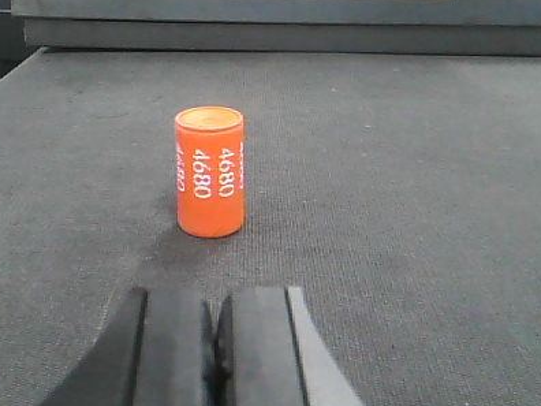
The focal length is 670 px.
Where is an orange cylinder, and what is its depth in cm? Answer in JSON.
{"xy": [209, 172], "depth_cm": 44.0}
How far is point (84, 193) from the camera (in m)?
0.526
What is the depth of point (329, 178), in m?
0.547
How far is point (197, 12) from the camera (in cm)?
90.3
